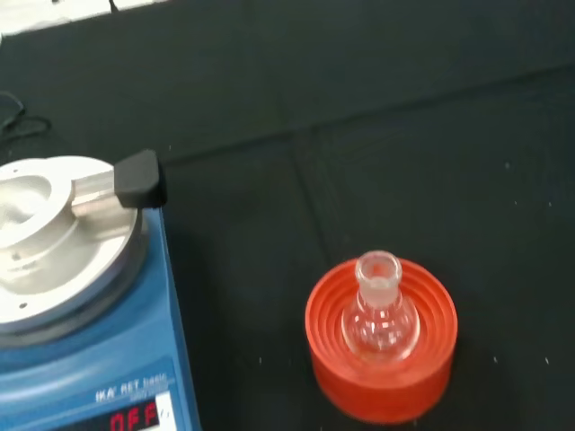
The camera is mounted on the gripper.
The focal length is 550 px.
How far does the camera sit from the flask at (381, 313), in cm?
The depth is 33.1 centimetres.
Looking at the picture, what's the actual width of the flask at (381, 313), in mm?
Somewhere near 44 millimetres.
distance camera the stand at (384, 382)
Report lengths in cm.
32.1 centimetres.
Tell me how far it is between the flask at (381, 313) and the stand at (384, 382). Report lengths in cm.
Roughly 3.9 centimetres.
